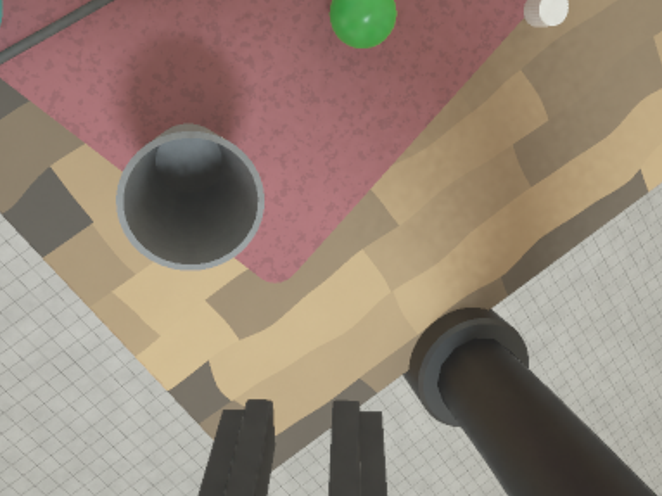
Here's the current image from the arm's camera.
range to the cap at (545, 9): 38 cm.
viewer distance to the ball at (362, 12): 33 cm.
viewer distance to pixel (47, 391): 131 cm.
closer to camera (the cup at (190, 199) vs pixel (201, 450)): The cup at (190, 199).
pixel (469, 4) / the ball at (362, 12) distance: 9 cm.
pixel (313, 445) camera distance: 151 cm.
